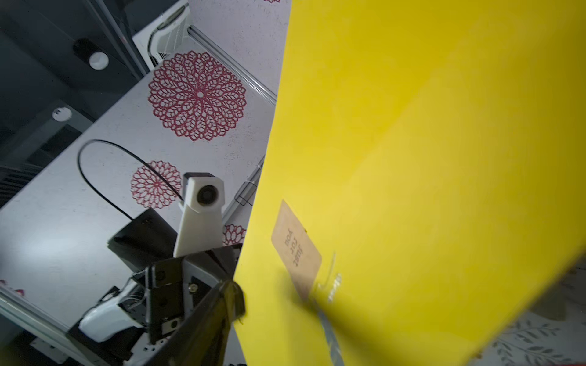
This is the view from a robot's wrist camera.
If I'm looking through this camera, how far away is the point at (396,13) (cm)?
Around 5.5 cm.
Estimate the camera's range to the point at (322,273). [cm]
Around 9.1 cm.
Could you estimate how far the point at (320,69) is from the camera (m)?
Around 0.075 m.
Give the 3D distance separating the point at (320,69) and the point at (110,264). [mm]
Around 933 mm.
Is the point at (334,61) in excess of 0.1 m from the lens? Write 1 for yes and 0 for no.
0
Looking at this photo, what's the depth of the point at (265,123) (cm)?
Around 91.4 cm.
